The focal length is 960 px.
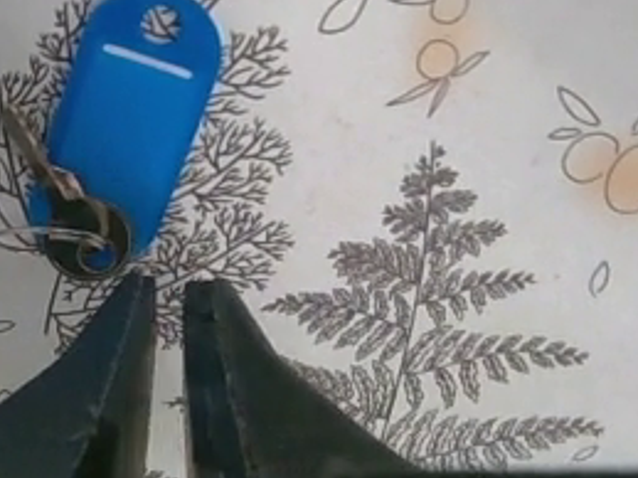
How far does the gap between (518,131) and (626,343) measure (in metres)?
0.050

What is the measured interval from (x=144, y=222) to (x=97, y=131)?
0.69 inches

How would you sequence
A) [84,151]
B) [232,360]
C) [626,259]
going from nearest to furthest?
1. [232,360]
2. [84,151]
3. [626,259]

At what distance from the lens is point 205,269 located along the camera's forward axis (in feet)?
0.539

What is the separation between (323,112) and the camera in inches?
6.17

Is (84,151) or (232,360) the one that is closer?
(232,360)

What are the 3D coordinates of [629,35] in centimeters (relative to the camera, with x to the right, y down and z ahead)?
(5.0, -3.3, 16.2)

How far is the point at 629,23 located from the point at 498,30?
22 millimetres

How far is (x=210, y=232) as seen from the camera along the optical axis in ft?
0.530

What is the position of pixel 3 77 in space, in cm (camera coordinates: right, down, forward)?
(-4.9, -2.5, 14.3)

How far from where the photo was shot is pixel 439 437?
19.0 cm

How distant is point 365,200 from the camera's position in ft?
0.541

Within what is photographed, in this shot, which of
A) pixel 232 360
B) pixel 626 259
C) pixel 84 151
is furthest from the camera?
pixel 626 259

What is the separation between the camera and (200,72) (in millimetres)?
148

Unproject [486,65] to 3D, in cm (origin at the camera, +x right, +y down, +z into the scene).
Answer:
(2.7, -2.8, 15.9)

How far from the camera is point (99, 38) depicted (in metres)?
0.142

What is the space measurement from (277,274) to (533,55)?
2.20 inches

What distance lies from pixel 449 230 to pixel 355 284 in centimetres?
1.9

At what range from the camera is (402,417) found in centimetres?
18.6

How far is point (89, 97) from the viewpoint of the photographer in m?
0.145

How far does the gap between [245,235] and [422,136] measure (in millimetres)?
34

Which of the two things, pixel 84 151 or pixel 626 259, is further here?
pixel 626 259

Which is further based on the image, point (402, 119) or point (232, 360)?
point (402, 119)
